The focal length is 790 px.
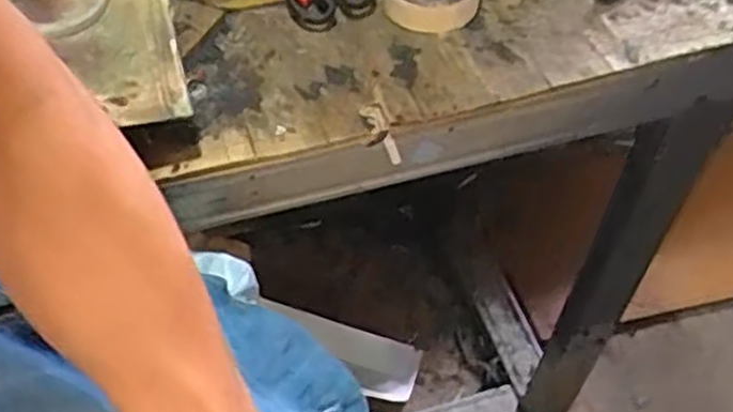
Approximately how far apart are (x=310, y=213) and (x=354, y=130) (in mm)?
903

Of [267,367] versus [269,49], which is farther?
[269,49]

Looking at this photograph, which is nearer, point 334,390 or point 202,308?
point 202,308

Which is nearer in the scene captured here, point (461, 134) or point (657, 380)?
point (461, 134)

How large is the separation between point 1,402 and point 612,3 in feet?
1.809

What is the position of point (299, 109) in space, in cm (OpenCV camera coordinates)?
(-5.2, -7.4, 60.6)

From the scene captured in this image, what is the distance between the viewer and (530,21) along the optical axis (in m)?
0.667

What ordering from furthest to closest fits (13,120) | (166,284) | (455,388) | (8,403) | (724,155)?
1. (724,155)
2. (455,388)
3. (8,403)
4. (166,284)
5. (13,120)

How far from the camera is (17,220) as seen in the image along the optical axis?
12.08 inches

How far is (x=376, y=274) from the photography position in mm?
1490

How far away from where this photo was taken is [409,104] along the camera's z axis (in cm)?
60.5

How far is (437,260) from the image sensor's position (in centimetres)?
149.8

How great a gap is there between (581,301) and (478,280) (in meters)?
0.447

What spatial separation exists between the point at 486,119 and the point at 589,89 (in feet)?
0.288

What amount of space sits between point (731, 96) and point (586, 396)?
29.02 inches

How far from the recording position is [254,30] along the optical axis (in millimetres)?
663

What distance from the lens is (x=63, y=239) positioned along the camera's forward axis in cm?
31.3

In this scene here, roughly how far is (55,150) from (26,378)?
164mm

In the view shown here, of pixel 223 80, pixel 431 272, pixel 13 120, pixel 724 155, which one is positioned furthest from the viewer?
pixel 724 155

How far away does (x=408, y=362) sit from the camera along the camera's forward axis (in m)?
1.297

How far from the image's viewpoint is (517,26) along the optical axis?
2.187 feet

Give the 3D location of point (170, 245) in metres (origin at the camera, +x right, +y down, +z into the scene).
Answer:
(-0.086, 0.017, 0.343)

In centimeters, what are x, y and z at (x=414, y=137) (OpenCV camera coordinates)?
(3.7, -5.3, 62.5)
